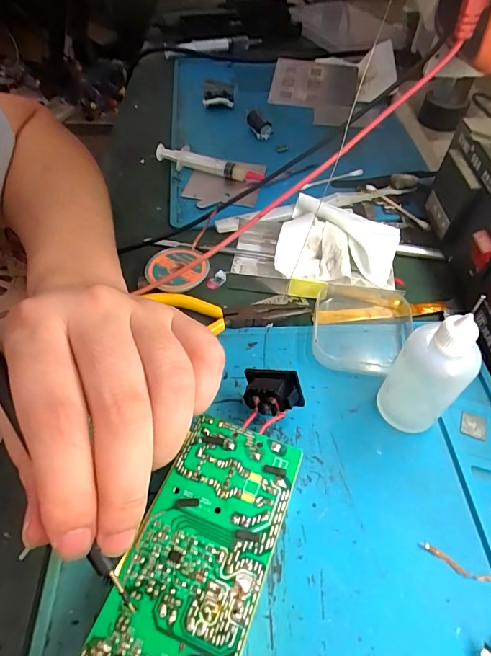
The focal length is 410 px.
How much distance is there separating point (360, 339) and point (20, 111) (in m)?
0.31

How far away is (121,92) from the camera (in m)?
0.91

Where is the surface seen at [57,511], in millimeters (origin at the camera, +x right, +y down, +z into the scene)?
(-58, 57, 127)

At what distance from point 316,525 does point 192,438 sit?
75 mm

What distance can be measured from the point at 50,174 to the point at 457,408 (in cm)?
32.0

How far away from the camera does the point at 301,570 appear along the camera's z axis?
0.628 feet

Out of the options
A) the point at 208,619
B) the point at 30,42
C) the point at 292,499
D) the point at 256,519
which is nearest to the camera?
the point at 208,619

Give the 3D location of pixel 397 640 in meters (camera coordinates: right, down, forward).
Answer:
(0.066, 0.135, 0.176)

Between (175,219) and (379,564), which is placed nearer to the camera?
(379,564)

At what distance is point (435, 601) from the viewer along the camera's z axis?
185 millimetres

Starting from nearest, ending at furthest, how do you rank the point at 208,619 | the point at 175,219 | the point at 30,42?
the point at 208,619, the point at 175,219, the point at 30,42

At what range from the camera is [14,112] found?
1.015ft

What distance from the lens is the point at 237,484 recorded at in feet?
0.63

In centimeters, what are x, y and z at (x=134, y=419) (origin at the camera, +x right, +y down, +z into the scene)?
(-3.5, 2.9, 13.0)

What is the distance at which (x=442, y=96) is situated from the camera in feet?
1.29

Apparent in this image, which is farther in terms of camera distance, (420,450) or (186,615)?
(420,450)

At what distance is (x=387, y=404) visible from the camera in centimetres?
23.2

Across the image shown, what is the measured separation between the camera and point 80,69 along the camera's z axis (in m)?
0.96

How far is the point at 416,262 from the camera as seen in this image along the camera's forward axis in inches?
12.90

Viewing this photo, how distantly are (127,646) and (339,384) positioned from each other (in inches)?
6.50

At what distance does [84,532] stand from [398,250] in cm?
28.6

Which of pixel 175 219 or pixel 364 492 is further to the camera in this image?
pixel 175 219
